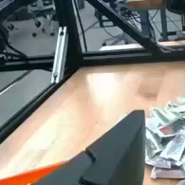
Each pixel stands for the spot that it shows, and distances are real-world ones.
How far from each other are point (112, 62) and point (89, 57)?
0.209 ft

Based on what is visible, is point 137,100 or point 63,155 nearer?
point 63,155

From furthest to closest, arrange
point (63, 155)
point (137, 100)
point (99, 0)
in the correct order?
1. point (99, 0)
2. point (137, 100)
3. point (63, 155)

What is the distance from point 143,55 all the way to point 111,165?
0.707 meters

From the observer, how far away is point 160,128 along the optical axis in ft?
1.439

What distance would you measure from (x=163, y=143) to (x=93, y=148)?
341 millimetres

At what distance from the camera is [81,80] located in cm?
72.7

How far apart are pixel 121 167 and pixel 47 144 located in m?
0.435

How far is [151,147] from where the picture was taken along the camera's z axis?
402 millimetres

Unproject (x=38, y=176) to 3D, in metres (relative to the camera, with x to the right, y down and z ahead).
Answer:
(-0.052, 0.085, 0.331)

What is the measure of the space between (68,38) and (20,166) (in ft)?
1.362

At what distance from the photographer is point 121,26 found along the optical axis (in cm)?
74.0

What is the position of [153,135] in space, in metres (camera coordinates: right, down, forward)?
(0.086, 0.060, 0.427)

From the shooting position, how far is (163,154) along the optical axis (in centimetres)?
36.9

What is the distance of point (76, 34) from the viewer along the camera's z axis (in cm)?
79.7

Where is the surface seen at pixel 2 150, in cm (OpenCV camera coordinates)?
(-13.4, 8.9, 52.0)

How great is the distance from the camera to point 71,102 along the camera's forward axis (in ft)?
2.034

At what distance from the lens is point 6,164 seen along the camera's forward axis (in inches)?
18.73

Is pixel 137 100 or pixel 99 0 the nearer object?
pixel 137 100

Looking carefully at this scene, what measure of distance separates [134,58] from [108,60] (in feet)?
0.221

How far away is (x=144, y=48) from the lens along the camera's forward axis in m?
0.768

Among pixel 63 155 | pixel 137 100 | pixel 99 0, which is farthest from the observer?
pixel 99 0
